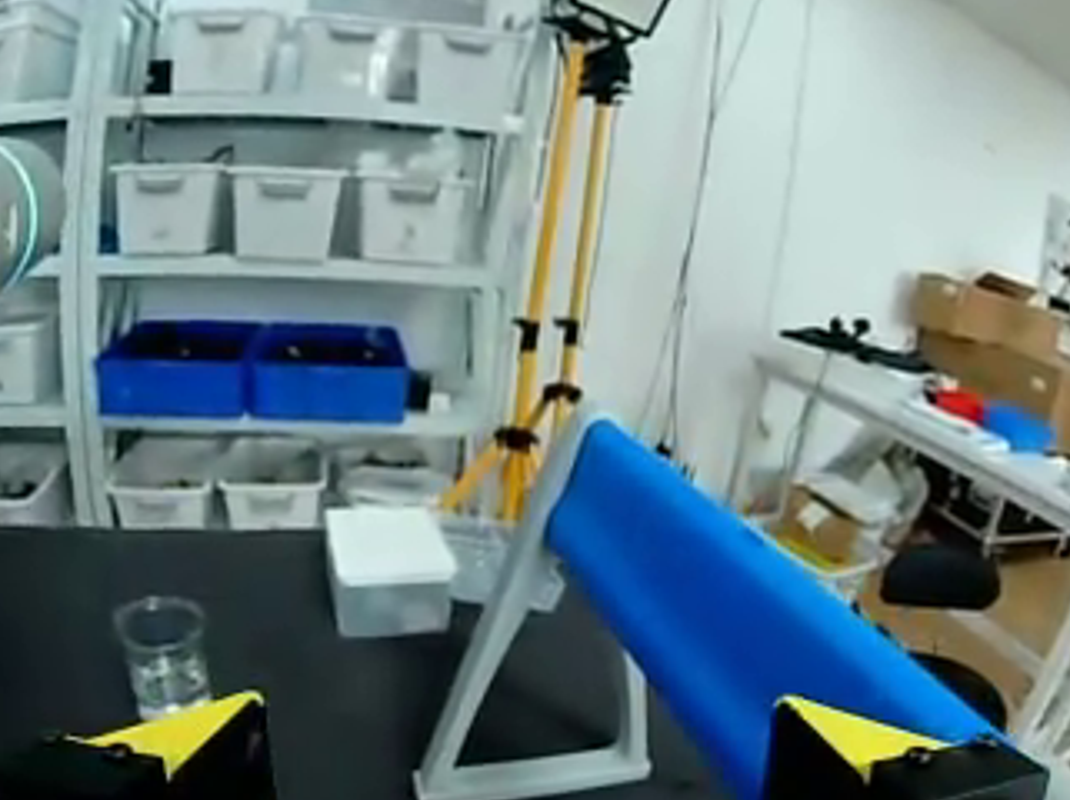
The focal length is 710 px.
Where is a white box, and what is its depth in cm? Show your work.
Pixel: (388, 555)
Edge pixels: (331, 573), (451, 573)
Size in the image = 451 − 331 = 120 px
True size ≈ 10.3 cm
Depth = focal length × true size ÷ size in the image = 710 × 10.3 ÷ 120 = 60.9 cm
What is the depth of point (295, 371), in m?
1.72
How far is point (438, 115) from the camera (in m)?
1.65
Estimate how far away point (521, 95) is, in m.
1.75
